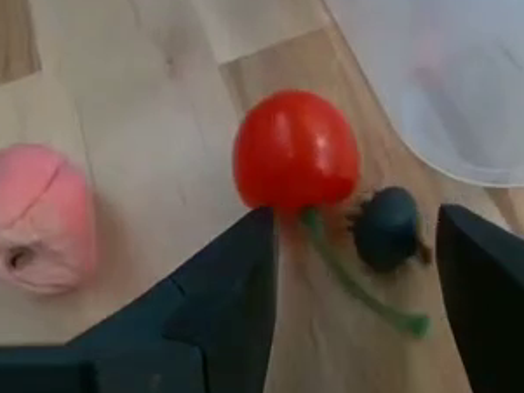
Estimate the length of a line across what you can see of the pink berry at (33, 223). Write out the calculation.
Actual size ~ 2.8 cm
Opposite edges: (33, 145), (33, 291)
Apparent size = 291 - 145 = 146 px
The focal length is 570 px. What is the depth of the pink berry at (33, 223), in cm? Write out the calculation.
Distance from the camera = focal length * actual size / apparent size = 570 * 2.8 / 146 = 10.9 cm
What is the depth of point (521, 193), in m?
0.123
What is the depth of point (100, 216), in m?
0.127
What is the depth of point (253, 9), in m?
0.156
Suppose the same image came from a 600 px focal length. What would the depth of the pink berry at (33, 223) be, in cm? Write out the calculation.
Distance from the camera = focal length * actual size / apparent size = 600 * 2.8 / 146 = 11.5 cm
